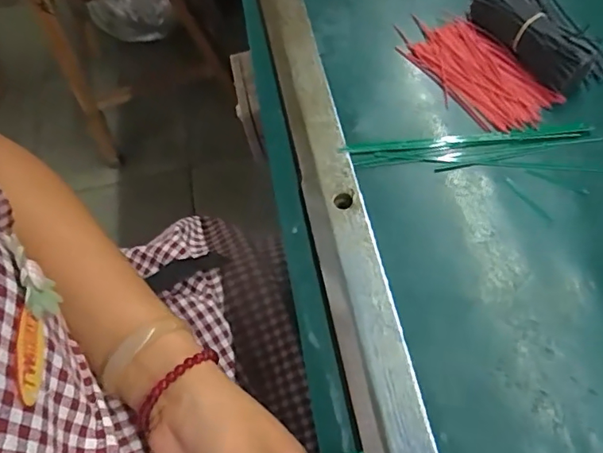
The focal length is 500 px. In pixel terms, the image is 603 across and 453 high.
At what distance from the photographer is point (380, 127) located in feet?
1.312

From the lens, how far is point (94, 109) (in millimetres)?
1181

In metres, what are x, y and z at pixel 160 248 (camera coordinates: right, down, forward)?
(-0.133, 0.021, 0.481)

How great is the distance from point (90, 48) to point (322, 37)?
108.6cm

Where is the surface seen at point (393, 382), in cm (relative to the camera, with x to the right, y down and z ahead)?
(5.5, 9.3, 29.6)

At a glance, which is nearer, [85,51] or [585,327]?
[585,327]

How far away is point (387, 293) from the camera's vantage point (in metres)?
0.322

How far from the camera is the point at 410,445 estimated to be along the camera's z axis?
0.280 meters

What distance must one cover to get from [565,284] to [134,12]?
1366 millimetres

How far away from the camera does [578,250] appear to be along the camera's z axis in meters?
0.338

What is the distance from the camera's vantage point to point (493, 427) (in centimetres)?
29.3

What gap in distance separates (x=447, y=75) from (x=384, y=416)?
28.2 centimetres

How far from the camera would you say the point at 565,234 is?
1.134ft

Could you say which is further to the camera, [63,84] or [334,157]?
[63,84]

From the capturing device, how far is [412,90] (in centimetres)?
42.1

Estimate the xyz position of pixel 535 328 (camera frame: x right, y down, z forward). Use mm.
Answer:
(150, 66, 315)

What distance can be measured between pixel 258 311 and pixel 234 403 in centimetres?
18.0

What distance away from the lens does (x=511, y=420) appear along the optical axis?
29.3cm

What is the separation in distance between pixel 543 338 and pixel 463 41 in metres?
0.260

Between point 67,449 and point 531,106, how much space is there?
1.278 feet

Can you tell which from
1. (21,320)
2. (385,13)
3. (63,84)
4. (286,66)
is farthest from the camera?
(63,84)

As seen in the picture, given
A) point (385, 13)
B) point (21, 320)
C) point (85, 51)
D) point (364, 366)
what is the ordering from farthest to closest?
point (85, 51), point (385, 13), point (364, 366), point (21, 320)
